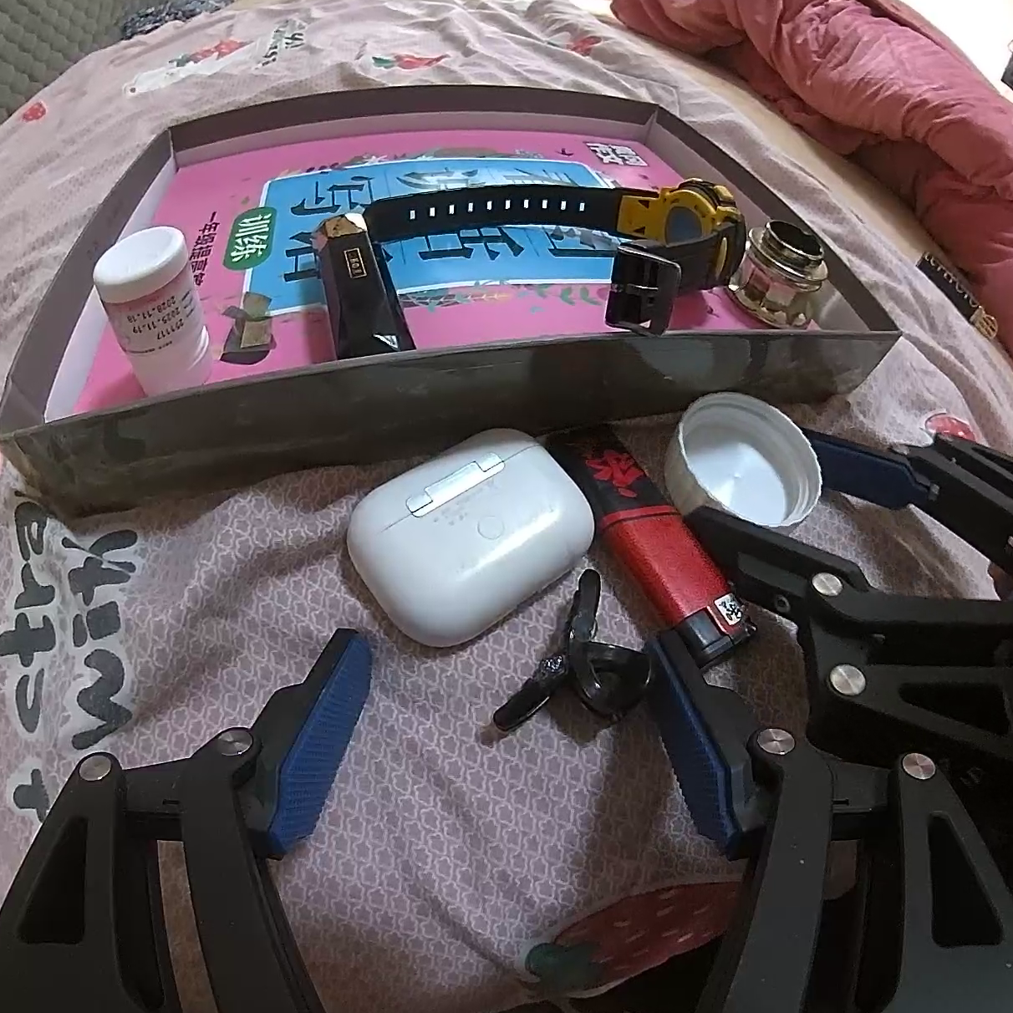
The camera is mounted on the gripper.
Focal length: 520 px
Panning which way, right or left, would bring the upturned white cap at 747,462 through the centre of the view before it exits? right
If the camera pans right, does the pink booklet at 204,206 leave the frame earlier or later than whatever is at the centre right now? earlier
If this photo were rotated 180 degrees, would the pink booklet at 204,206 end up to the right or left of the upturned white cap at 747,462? right
